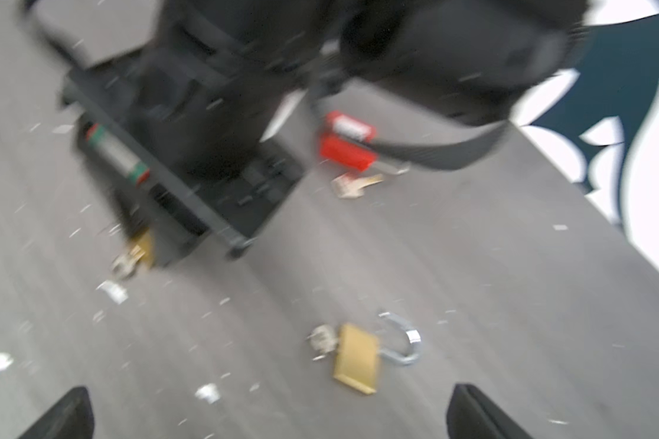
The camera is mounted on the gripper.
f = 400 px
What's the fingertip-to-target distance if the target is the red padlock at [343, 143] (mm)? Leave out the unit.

269

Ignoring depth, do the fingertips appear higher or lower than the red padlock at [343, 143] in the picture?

lower

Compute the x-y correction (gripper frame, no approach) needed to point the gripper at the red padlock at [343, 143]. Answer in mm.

63 to the right / 42 down

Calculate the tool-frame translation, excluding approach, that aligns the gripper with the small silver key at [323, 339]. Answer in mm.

34 to the right / 121 down

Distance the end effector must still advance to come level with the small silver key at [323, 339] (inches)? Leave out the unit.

5.1

